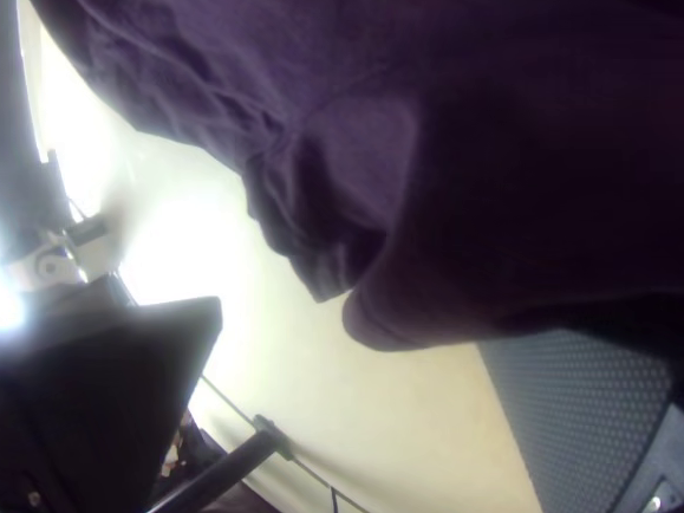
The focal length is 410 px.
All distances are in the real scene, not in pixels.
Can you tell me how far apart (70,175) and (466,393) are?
66.8cm

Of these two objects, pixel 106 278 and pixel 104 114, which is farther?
pixel 106 278

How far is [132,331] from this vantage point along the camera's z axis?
0.07m

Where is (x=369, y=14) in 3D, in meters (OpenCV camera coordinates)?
(0.007, -0.059, 0.088)

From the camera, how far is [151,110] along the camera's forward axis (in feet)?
0.59

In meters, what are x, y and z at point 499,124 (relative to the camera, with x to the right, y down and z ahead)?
(0.033, -0.027, 0.076)

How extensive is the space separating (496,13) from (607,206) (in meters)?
0.05

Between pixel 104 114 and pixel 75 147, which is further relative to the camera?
pixel 75 147

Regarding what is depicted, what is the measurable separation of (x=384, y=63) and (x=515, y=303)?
0.06 m

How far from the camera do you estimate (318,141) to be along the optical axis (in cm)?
11.3

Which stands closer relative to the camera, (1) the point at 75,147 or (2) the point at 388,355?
(2) the point at 388,355

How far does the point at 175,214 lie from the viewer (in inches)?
11.47

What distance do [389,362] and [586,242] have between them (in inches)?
5.48

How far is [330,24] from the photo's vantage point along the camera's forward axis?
9.4 cm

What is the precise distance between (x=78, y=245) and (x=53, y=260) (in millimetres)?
42

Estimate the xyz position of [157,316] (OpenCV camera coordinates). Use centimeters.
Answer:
(-3.7, 1.3, 7.6)

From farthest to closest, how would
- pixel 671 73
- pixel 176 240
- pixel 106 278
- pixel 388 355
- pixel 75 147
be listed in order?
pixel 106 278, pixel 75 147, pixel 176 240, pixel 388 355, pixel 671 73

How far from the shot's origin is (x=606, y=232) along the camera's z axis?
71 mm

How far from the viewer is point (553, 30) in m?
0.07

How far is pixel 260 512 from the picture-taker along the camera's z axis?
655 mm

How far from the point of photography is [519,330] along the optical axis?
0.08 metres

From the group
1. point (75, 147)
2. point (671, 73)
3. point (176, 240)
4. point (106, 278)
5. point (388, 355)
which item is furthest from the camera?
point (106, 278)
